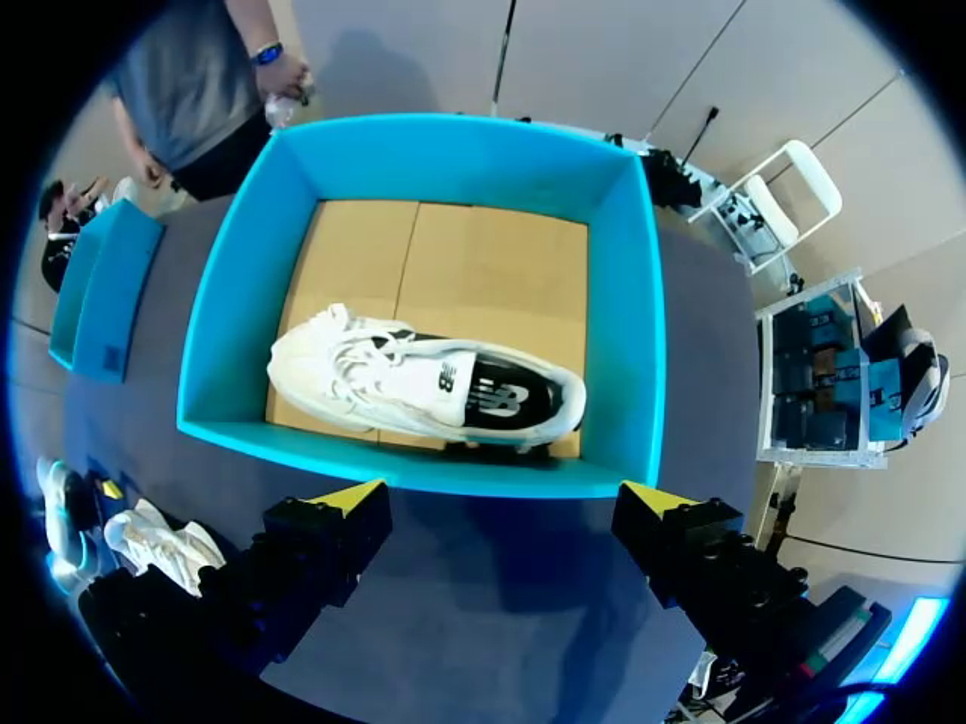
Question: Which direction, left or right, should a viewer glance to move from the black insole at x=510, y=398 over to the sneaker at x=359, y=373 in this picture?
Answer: left

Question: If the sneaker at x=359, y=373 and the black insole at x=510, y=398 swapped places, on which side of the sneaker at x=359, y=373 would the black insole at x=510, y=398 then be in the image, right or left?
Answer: left

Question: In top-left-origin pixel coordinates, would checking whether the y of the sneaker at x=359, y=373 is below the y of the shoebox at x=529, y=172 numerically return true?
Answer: no

